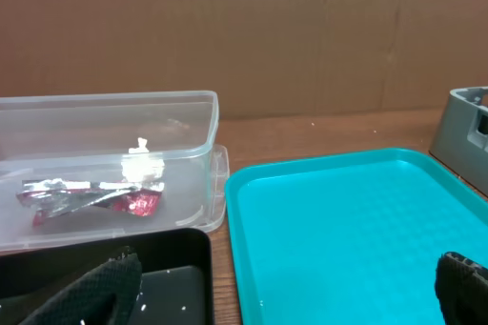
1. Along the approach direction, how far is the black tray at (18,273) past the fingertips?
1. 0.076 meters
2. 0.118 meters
2
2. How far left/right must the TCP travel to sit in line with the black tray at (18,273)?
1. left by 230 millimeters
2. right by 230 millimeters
1
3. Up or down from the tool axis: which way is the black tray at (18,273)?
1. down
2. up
1
